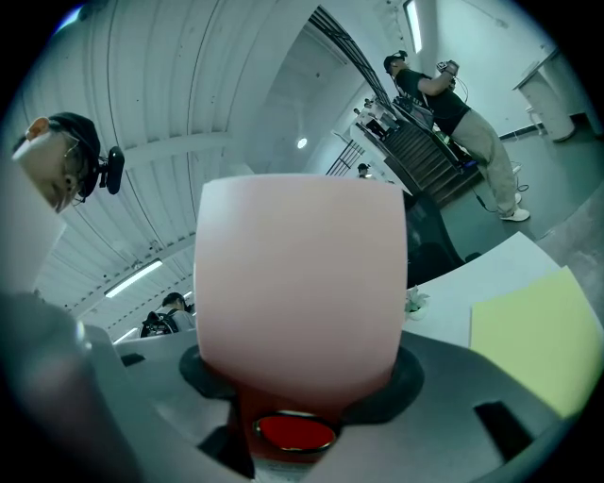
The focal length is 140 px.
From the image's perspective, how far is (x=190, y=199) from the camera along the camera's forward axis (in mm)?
1744

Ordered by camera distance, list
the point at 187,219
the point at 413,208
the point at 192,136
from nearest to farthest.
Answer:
the point at 413,208, the point at 192,136, the point at 187,219

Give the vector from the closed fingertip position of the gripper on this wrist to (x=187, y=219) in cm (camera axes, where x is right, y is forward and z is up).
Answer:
(-190.2, 189.1, 46.1)

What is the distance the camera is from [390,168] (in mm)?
2009

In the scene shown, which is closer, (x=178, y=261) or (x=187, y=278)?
(x=178, y=261)

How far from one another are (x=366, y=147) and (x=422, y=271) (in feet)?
8.710

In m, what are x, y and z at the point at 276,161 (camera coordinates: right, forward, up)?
(-1.103, 5.813, 3.658)

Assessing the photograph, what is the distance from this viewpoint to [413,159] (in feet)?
8.656

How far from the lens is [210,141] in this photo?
1144 mm

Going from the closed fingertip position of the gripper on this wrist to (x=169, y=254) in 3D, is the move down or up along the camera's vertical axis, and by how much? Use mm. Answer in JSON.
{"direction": "down", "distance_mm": 139}

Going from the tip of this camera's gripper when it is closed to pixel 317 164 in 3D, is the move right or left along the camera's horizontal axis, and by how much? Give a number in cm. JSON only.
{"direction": "right", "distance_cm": 78.7}

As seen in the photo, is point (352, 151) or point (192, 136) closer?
point (192, 136)

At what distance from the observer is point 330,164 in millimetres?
6163

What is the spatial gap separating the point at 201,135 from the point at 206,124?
0.133m

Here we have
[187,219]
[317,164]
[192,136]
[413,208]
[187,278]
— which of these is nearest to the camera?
[413,208]

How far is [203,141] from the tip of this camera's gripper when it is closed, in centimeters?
177.5

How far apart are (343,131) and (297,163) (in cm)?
267.9

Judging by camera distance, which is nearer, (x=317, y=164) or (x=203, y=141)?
(x=203, y=141)

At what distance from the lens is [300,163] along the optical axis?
665.5 centimetres

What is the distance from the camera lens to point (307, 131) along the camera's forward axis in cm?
516.9

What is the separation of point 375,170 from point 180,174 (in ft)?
19.897

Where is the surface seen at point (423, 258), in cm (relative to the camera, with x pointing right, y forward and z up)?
(72.1, 69.6, -9.1)

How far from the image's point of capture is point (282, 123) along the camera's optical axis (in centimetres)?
411.8

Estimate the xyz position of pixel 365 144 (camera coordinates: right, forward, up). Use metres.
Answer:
(1.249, 2.329, 1.935)

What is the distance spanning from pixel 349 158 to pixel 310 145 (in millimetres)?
1990

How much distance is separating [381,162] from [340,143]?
15.172ft

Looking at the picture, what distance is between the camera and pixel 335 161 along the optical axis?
5936mm
